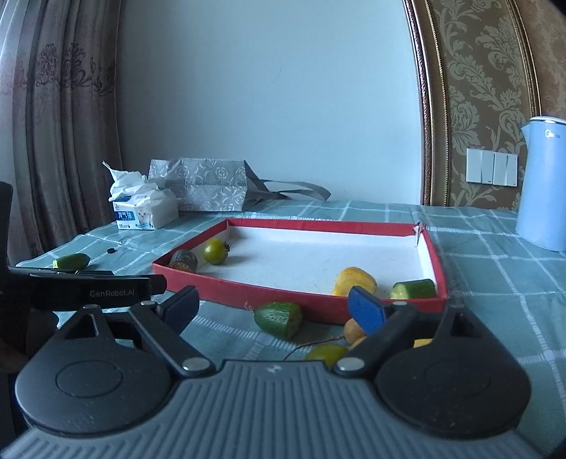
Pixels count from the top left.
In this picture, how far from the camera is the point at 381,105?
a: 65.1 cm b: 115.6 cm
a
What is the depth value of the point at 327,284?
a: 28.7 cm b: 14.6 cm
a
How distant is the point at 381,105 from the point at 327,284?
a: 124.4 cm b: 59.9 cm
b
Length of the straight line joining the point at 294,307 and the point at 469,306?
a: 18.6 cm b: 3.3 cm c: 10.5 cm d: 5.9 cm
a
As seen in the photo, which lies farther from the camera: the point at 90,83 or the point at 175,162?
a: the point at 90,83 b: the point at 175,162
a
